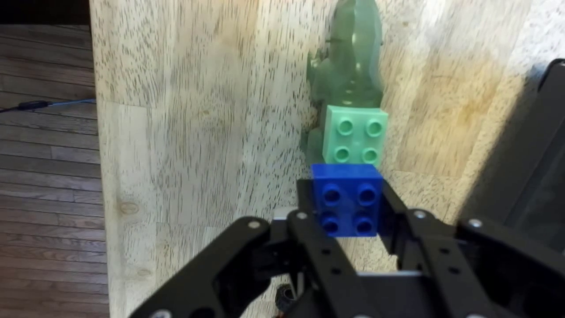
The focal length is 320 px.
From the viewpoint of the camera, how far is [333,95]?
194 mm

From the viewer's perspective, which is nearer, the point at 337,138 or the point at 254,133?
the point at 337,138

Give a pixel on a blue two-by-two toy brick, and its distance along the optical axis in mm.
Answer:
(348, 202), 155 mm

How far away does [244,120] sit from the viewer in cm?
24.6

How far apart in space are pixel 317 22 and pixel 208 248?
0.582ft

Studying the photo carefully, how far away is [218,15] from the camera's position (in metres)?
0.21

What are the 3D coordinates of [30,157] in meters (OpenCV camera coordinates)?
(-0.925, -0.014, 1.178)

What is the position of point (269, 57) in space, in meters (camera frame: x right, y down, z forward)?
(-0.011, -0.073, 0.229)

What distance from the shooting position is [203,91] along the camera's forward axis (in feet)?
0.77

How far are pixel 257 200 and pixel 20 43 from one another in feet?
3.85

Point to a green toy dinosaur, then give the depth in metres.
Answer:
[355, 66], 0.187 metres

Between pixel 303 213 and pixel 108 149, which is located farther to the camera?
pixel 108 149

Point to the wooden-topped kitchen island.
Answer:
(198, 132)

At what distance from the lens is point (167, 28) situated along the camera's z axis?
21.6cm

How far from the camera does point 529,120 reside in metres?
0.24

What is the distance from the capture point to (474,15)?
0.761 feet

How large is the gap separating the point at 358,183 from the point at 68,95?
1.24 metres

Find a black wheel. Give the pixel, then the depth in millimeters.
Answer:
(285, 297), 299 millimeters

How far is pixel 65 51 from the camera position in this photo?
1.04m

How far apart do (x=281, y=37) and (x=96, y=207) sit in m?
1.33

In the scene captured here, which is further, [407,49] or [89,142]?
[89,142]

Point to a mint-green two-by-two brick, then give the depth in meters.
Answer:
(355,135), 0.182 meters
